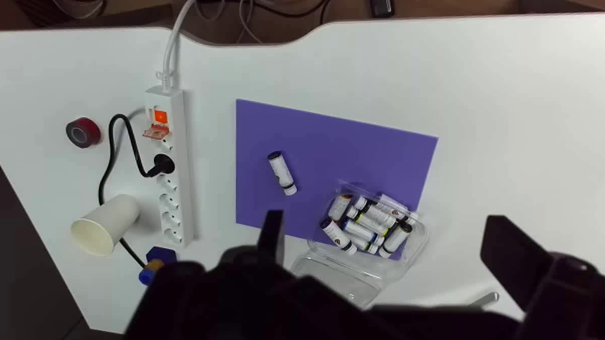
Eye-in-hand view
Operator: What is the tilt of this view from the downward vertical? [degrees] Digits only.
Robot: 33
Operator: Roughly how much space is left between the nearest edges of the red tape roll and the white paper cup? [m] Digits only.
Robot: 0.120
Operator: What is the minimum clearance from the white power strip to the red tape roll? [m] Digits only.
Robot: 0.132
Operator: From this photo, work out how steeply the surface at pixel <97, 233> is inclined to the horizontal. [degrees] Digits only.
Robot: 7
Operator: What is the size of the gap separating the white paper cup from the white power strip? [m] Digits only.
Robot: 0.070
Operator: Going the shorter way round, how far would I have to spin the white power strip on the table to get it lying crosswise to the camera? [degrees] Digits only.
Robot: 85
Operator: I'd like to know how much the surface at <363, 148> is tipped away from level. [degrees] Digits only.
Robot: 2
